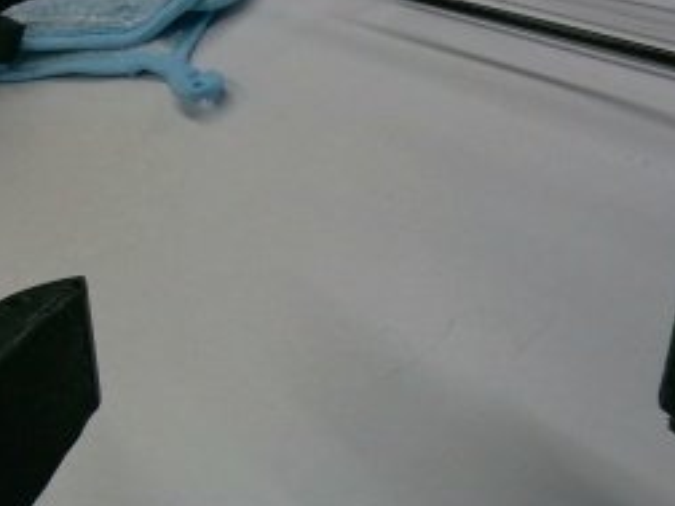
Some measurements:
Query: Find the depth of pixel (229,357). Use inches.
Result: 6.4 in
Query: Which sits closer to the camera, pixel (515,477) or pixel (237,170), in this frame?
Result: pixel (515,477)
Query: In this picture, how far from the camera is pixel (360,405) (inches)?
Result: 5.8 in
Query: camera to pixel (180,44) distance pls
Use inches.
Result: 10.6 in
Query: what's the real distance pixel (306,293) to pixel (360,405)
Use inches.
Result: 1.5 in
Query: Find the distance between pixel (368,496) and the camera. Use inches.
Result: 5.2 in
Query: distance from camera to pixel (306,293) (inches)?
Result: 6.8 in
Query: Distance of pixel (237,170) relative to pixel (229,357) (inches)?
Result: 3.1 in
